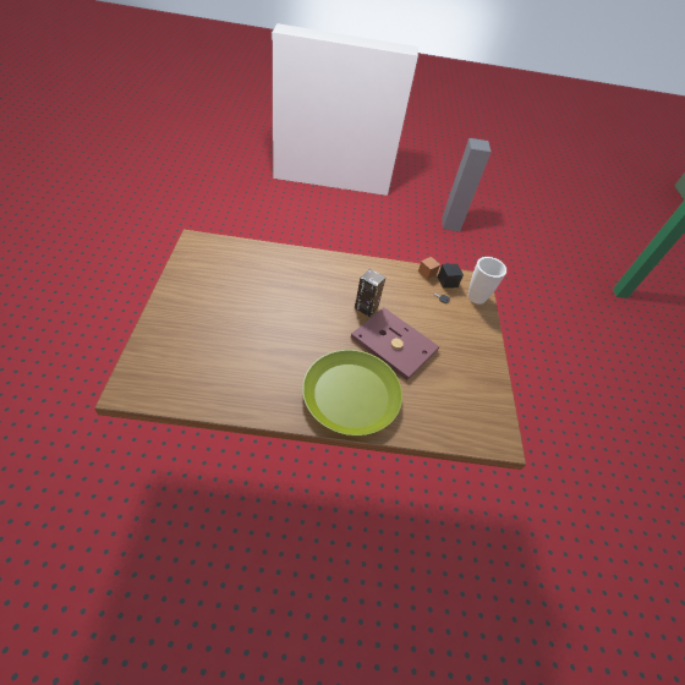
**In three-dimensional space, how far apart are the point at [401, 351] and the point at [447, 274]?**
28.9 centimetres

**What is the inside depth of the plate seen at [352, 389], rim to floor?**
2.0 centimetres

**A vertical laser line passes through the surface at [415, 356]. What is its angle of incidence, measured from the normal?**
1 deg

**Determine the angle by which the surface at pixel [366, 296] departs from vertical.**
1 deg

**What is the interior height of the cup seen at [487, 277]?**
10.8 centimetres

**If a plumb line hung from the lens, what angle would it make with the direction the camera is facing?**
39 deg

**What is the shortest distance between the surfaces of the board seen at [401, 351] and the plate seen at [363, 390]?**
1.6 centimetres

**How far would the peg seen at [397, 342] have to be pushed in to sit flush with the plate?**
0.8 centimetres

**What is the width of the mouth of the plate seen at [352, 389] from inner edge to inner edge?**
21.4 centimetres

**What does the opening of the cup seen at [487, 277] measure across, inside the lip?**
6.8 centimetres

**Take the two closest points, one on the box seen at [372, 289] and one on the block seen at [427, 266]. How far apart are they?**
19.1 centimetres

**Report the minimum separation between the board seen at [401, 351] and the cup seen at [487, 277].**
20.7 centimetres

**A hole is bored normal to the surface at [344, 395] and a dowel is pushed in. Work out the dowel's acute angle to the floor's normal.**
0 deg

